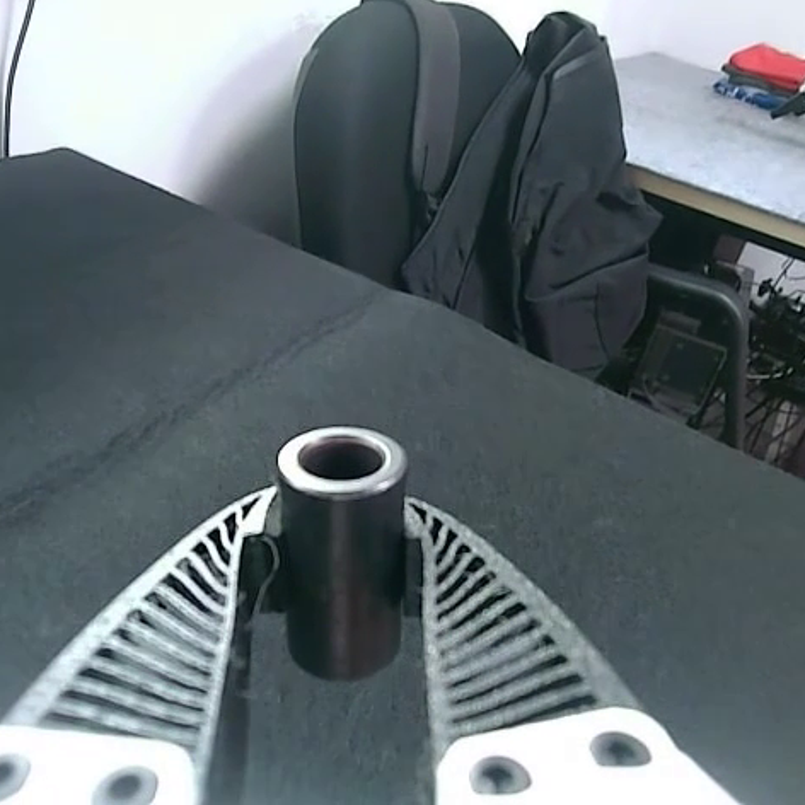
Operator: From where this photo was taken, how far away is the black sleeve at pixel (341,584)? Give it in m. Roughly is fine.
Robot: 0.12 m
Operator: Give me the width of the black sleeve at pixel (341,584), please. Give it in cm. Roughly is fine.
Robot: 2 cm
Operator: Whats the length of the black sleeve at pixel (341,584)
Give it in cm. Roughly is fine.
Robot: 4 cm
